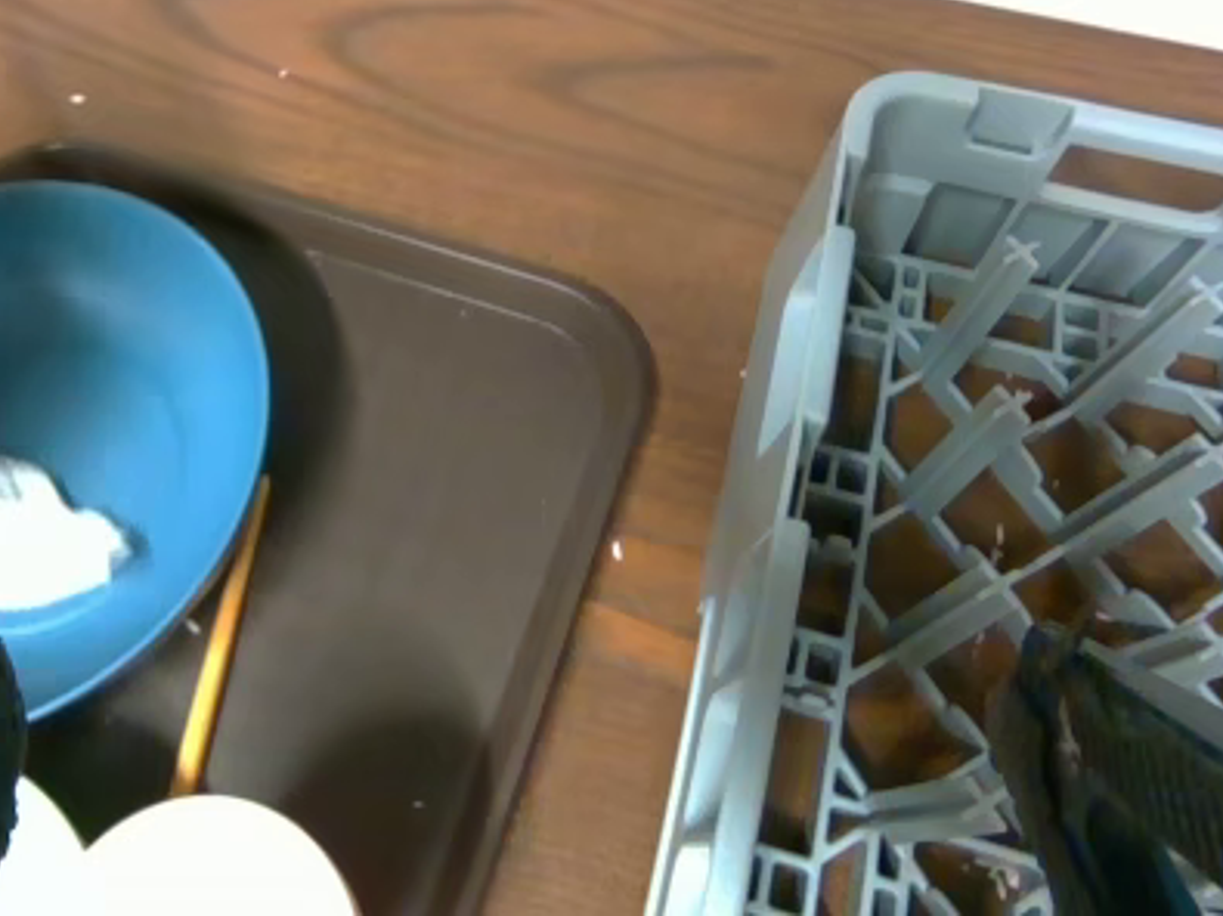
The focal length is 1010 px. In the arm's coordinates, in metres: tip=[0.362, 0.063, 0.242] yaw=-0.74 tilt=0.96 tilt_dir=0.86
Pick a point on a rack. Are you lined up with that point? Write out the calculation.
Rack: at (1119, 425)
Going straight down, the gripper lands at: (527, 870)
Gap right in the picture ≈ 0.215 m
Gap up in the picture ≈ 0.144 m
Picture right, in the arm's axes = (cos(yaw), sin(yaw)) = (cos(-0.74), sin(-0.74)) = (0.738, -0.674)
Picture up, in the arm's axes = (-sin(yaw), cos(yaw)) = (0.674, 0.738)
Move = gap right * picture right + gap up * picture up = 0.215 * (0.738, -0.674) + 0.144 * (0.674, 0.738) = (0.256, -0.039) m
Target = tip + move = (0.362, 0.063) + (0.256, -0.039) = (0.618, 0.024) m
Distance to move = sqrt(0.256^2 + (-0.039)^2) = 0.259 m
Lined up (within 0.02 m)? 0.259 >= 0.02, so no
